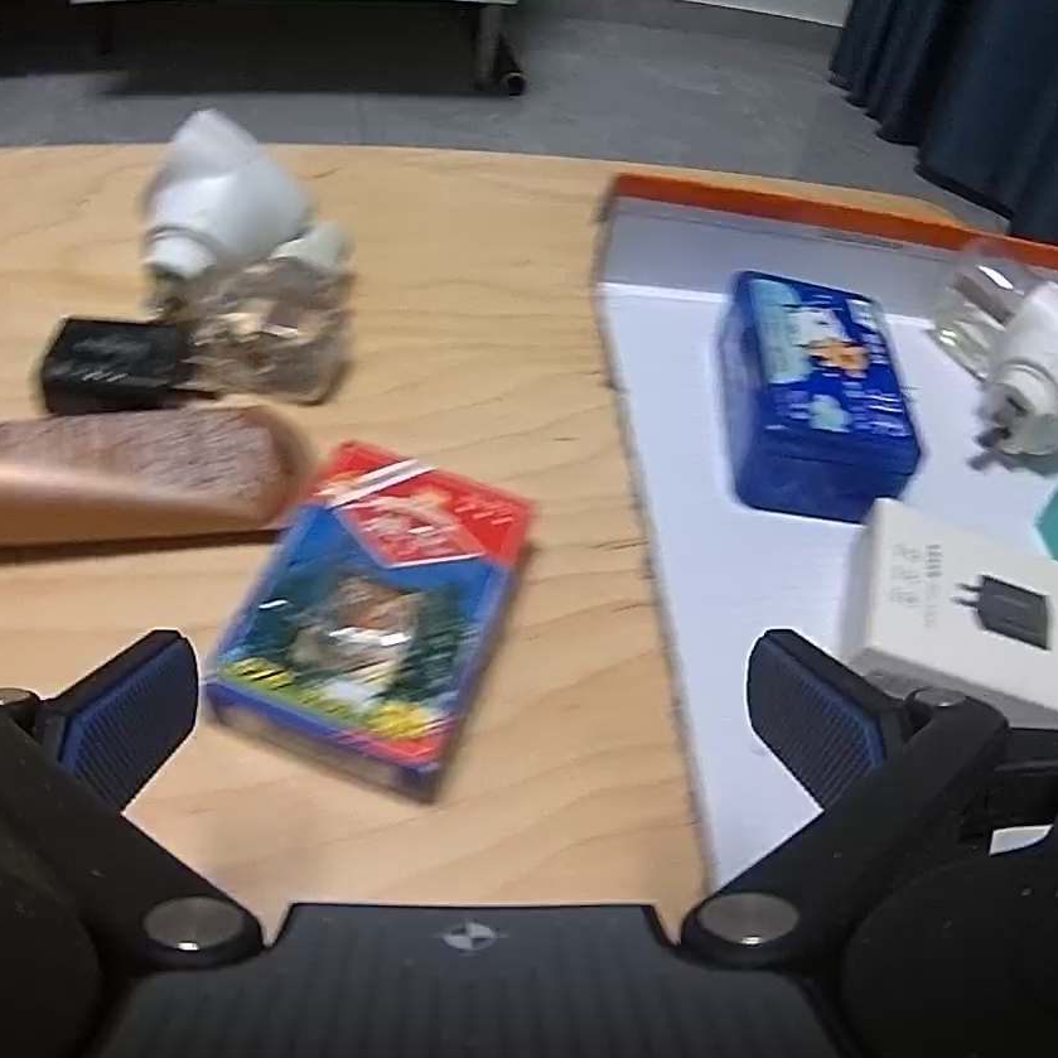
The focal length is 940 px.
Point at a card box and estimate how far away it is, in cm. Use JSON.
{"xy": [373, 621], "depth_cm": 22.4}
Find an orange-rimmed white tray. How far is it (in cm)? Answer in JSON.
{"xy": [795, 584], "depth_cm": 27.0}
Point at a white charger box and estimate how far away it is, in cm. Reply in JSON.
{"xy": [972, 614], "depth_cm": 23.3}
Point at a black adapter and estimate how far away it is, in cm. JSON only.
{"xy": [109, 366], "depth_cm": 27.4}
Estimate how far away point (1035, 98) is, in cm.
124.1
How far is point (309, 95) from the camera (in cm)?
131.8
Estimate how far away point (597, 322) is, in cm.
35.5
